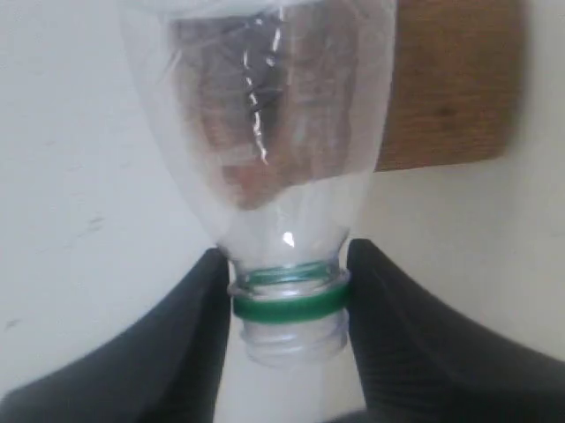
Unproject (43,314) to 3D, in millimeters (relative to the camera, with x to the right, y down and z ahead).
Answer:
(-259, 134, 480)

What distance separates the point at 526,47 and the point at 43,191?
1.506 ft

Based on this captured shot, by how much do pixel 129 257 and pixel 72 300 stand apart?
7.4 cm

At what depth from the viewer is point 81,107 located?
17.02 inches

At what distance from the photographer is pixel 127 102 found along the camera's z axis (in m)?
0.452

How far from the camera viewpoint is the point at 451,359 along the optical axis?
0.068 m

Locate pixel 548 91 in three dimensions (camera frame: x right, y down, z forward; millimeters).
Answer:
(219, -83, 359)

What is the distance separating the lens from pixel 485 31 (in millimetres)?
310

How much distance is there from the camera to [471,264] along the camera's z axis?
43.4cm

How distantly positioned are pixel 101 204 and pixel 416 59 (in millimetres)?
354

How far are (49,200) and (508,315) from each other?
1.504 feet

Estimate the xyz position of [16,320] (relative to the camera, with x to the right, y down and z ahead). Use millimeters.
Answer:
(-284, 138, 472)

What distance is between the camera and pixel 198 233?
0.533 metres

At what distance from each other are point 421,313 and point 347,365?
0.589 metres

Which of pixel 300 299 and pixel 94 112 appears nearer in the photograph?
pixel 300 299

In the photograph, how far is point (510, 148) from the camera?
0.391m

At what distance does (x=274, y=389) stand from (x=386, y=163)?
0.489 m

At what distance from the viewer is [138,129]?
46.4 centimetres

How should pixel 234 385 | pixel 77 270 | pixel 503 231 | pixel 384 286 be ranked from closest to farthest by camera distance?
1. pixel 384 286
2. pixel 503 231
3. pixel 77 270
4. pixel 234 385

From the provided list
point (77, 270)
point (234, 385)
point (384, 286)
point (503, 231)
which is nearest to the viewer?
point (384, 286)

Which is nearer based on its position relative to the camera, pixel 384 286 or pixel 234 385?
pixel 384 286

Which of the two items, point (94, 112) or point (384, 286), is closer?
point (384, 286)

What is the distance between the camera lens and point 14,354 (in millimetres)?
483
